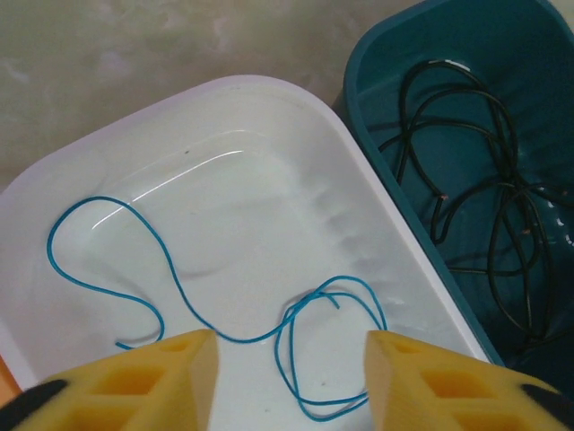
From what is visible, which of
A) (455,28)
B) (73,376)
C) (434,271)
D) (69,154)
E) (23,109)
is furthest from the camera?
(455,28)

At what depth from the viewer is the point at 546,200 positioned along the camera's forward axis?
26.4 centimetres

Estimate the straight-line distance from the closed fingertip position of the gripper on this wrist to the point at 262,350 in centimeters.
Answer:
11.9

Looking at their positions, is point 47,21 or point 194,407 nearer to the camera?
point 194,407

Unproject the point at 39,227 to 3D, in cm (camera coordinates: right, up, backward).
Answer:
(-10.2, -0.5, -14.3)

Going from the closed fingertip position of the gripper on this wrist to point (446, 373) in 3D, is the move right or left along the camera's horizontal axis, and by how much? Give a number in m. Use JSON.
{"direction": "right", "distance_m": 0.031}

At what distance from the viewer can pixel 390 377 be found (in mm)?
77

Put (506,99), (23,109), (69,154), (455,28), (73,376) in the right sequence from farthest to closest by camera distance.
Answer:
(506,99) > (455,28) > (23,109) > (69,154) > (73,376)

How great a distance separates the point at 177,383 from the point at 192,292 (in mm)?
136

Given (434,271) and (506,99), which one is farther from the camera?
(506,99)

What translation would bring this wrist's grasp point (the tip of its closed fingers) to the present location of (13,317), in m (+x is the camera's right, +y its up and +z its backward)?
(-0.102, -0.008, -0.033)

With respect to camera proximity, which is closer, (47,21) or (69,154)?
(69,154)

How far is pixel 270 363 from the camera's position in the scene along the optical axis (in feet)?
0.67

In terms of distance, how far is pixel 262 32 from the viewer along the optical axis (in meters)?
0.24

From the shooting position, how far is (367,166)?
16.7 centimetres

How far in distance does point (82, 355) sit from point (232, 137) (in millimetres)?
131

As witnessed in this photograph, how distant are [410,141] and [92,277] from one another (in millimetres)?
214

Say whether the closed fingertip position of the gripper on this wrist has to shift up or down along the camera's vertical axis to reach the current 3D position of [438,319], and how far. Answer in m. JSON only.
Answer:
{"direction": "down", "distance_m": 0.022}

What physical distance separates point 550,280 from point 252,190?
22.9 centimetres

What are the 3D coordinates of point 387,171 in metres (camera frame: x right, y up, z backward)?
(0.048, 0.021, -0.169)

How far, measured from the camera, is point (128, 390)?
0.238 ft

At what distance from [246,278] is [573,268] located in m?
0.25

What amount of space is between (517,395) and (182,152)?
17.0cm

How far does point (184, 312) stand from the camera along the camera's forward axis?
0.20 metres

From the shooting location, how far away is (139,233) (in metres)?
0.19

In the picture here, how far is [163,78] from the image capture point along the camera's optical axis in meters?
0.22

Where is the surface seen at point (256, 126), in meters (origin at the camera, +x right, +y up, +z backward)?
(-0.016, 0.047, -0.188)
